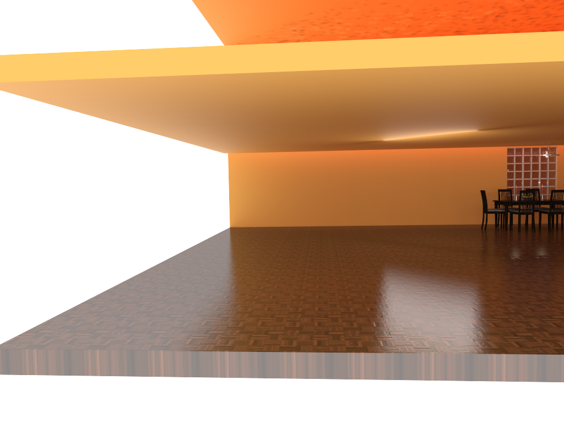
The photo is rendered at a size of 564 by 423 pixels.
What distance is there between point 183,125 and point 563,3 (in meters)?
7.61

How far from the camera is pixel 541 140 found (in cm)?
898

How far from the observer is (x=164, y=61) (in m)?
2.98

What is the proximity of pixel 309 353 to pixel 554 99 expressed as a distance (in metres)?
3.10

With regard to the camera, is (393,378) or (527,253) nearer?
(393,378)

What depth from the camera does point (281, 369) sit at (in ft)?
9.97

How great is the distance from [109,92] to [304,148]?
259 inches

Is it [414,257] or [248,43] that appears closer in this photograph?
[414,257]

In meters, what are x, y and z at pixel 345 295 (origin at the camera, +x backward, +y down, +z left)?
(-4.49, 0.77, -0.58)

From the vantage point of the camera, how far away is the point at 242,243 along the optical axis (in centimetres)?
842

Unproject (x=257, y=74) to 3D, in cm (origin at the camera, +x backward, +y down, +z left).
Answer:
(-299, -84, 15)

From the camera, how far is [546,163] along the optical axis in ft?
35.7

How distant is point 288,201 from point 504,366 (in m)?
8.63

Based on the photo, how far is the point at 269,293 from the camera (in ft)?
15.1

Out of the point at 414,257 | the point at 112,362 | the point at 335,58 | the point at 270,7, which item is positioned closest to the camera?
the point at 335,58

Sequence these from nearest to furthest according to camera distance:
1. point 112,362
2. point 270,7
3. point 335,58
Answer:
1. point 335,58
2. point 112,362
3. point 270,7

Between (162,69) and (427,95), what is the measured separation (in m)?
2.07

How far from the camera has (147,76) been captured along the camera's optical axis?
299cm

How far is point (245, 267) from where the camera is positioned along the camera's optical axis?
6.08 metres

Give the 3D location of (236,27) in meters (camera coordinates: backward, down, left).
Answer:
(-9.92, -3.73, 0.93)

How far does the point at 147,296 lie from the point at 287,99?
2.25 metres

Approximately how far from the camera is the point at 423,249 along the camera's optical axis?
729 centimetres

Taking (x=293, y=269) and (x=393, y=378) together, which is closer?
(x=393, y=378)
